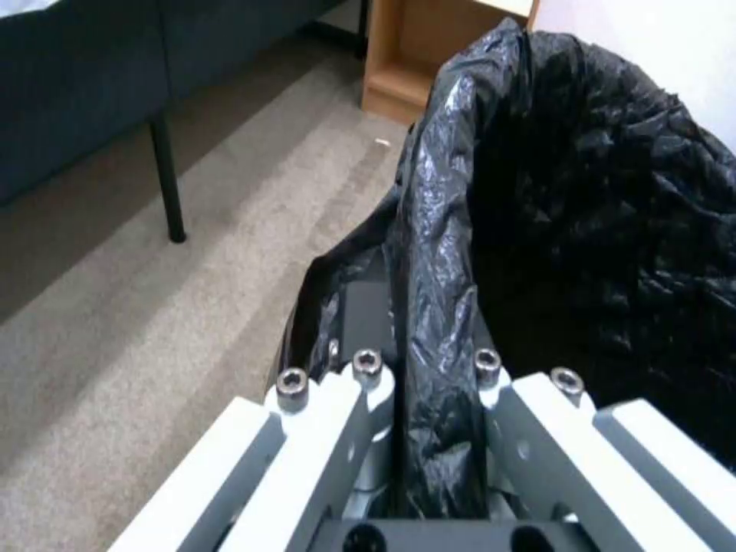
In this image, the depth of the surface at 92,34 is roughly 40 cm.
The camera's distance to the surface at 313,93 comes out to 110 cm.
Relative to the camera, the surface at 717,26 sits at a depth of 105 cm.
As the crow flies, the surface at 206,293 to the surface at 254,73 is 71 cm.
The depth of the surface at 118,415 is 45 cm.
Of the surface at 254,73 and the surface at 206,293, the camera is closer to the surface at 206,293.
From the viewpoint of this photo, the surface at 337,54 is 132 cm away.
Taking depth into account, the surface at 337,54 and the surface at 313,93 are 29 cm apart.
